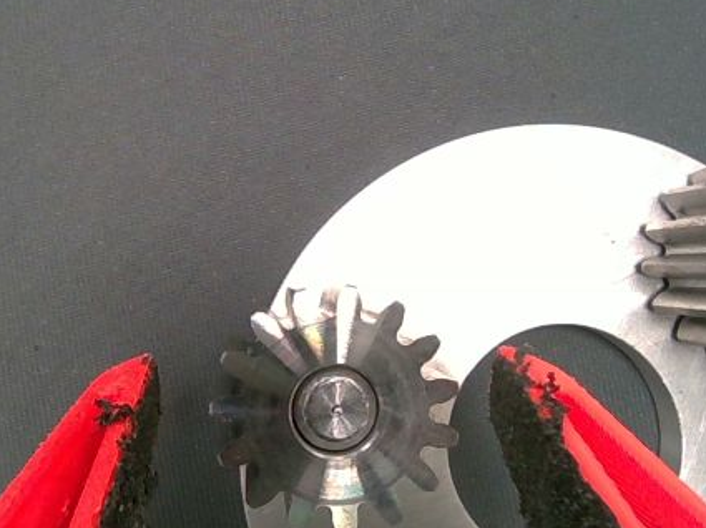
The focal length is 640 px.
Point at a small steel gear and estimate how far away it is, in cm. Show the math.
Pixel: (328, 410)
Opposite edges: (330, 510), (337, 289)
Size in the image = √((337 - 330)² + (510 - 289)²) = 221 px
Real size ≈ 3.6 cm
Distance from the camera = focal length × real size / size in the image = 640 × 3.6 / 221 = 10.4 cm
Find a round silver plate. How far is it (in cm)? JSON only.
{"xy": [502, 233], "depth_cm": 14.1}
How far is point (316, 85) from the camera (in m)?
0.151
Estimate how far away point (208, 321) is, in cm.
14.6
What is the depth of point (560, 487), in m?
0.075
